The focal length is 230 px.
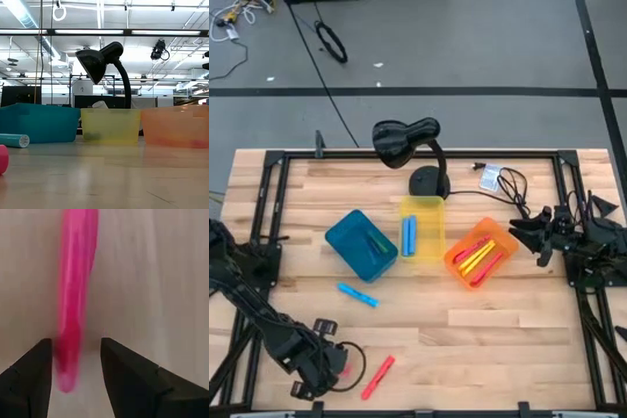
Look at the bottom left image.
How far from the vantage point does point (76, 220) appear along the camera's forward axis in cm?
9.2

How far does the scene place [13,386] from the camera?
5.9cm

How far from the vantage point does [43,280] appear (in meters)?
0.103

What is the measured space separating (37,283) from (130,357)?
51 mm

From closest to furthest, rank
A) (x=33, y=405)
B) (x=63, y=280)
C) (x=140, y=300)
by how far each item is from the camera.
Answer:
(x=33, y=405), (x=63, y=280), (x=140, y=300)

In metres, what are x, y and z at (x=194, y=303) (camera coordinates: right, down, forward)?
(0.045, -0.005, 0.131)

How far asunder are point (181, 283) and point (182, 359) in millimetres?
42

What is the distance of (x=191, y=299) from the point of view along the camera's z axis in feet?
0.427

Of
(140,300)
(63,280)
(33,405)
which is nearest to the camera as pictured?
(33,405)

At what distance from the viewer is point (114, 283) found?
0.114 m

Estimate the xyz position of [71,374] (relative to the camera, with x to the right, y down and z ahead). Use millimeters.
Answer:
(-16, 29, 109)

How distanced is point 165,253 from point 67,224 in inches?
2.00

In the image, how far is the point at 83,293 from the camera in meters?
0.101

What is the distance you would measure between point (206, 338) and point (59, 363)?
82mm

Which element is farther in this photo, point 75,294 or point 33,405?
point 75,294

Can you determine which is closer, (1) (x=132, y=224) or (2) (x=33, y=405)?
(2) (x=33, y=405)

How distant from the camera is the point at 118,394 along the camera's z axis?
0.287 feet

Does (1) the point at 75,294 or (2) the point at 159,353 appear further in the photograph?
(2) the point at 159,353

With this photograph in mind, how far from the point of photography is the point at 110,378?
95 mm

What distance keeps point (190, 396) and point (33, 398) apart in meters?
0.040

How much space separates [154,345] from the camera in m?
0.130

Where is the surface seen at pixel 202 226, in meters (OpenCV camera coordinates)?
(0.046, -0.042, 0.122)

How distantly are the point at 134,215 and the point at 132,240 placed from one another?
11 millimetres
